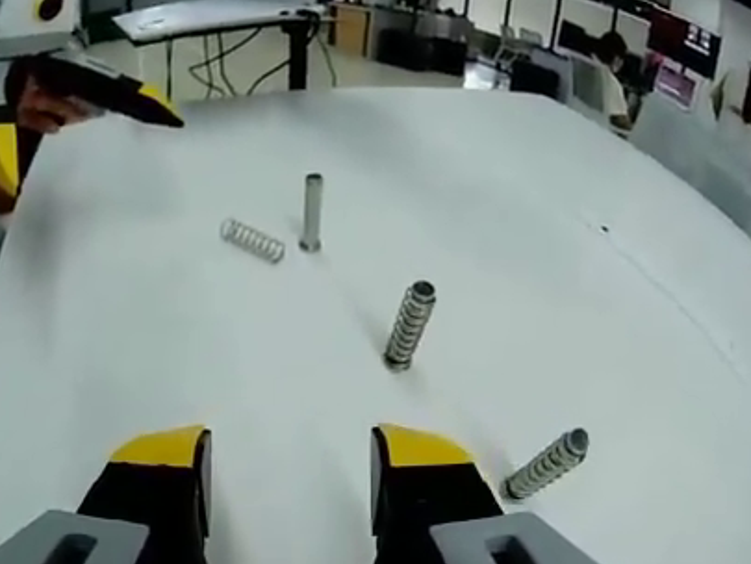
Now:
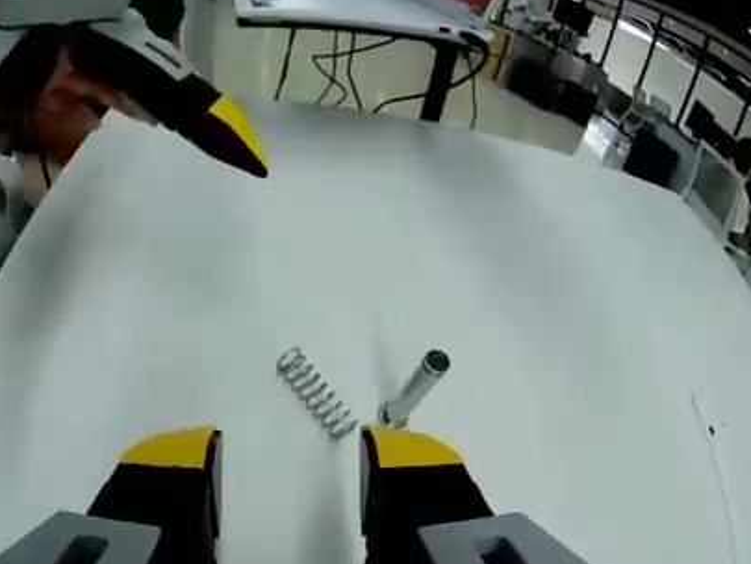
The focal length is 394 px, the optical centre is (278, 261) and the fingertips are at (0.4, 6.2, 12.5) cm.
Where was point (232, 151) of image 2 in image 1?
[162, 116]
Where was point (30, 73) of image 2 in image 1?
[13, 94]
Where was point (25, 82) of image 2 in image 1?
[11, 100]
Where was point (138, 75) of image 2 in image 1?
[85, 82]
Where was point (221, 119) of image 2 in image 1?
[149, 96]
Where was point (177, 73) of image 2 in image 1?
[112, 74]
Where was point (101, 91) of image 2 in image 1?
[56, 104]
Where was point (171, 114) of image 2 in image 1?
[113, 101]
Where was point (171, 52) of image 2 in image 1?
[105, 64]
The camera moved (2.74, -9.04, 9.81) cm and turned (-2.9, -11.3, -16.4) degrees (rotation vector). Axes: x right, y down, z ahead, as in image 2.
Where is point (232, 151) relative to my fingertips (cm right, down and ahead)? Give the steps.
Match in image 1: (162, 116)
Lens distortion: too large to triangulate
Estimated depth ~ 19.9 cm
Right of the camera ~ -2.4 cm
Down from the camera ~ -5.8 cm
From the fingertips = (right, down, depth) - fingertips = (-2.4, -5.8, 19.9) - (0.4, 6.2, 12.5) = (-2.8, -12.0, 7.4) cm
Between the fingers? no
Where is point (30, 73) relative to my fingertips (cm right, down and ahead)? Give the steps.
Match in image 1: (13, 94)
Lens distortion: noticeable, but triangulation still works here
Without the rotation = (13, 94) rotated by (2.9, 11.3, 16.4) degrees = (162, 33)
Disparity in x = 162 - 30 = 132 px
Pixels from centre = 162 - 278 = -116 px
Depth = (focal length * move right - pixels from centre * move ahead) / disparity = (394 * 2.74 - (-116) * 9.81) / 132 = (1079.56 - (-1137.96)) / 132 = 2217.52 / 132 = 16.8 cm
Right of the camera ~ -13.7 cm
Down from the camera ~ -10.4 cm
From the fingertips = (right, down, depth) - fingertips = (-13.7, -10.4, 16.8) - (0.4, 6.2, 12.5) = (-14.1, -16.6, 4.3) cm
Between the fingers? no
